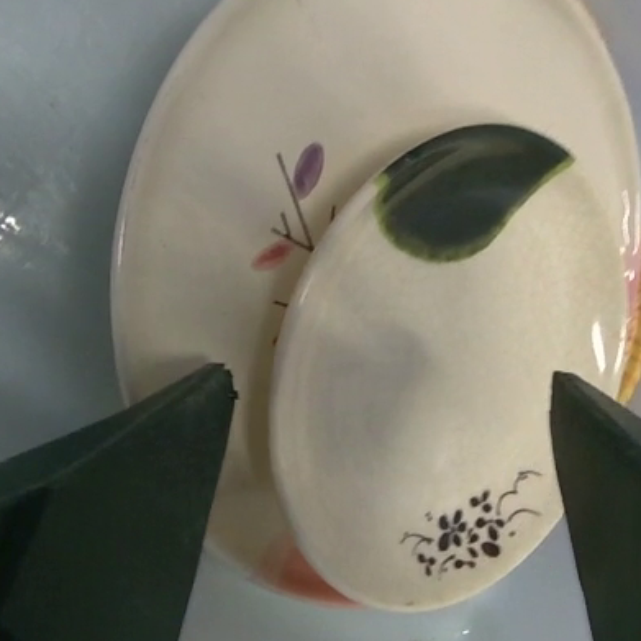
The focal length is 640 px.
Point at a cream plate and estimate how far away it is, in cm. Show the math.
Position in the image: (463, 279)
Opposite edges: (343, 593), (545, 139)
Size in the image = √((545 - 343)² + (593 - 139)²) = 497 px
Actual size ≈ 14.9 cm
Distance from the camera = focal length × actual size / size in the image = 640 × 14.9 / 497 = 19.2 cm
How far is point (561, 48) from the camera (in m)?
0.214
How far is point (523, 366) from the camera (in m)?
0.226
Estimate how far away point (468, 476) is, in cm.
22.0
